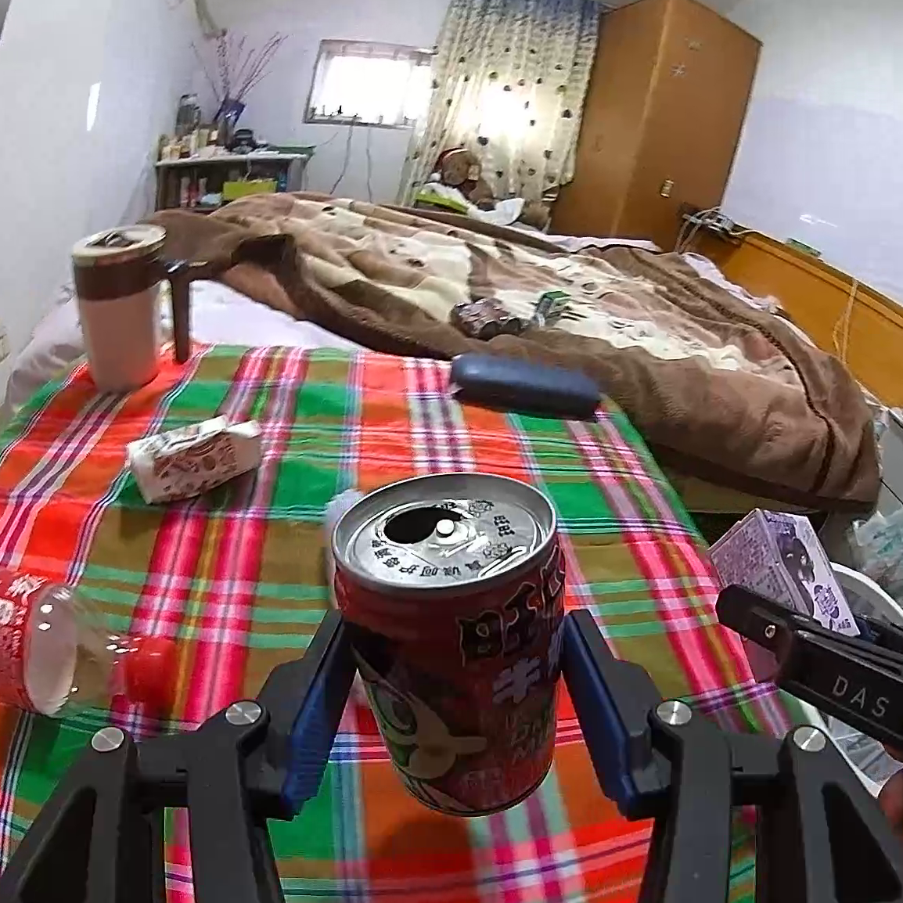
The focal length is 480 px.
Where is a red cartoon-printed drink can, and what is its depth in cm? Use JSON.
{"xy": [451, 562], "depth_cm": 9.7}
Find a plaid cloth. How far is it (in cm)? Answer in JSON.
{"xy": [630, 530], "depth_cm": 32.4}
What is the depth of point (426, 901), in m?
0.133
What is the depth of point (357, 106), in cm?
192.1
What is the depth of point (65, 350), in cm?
45.4
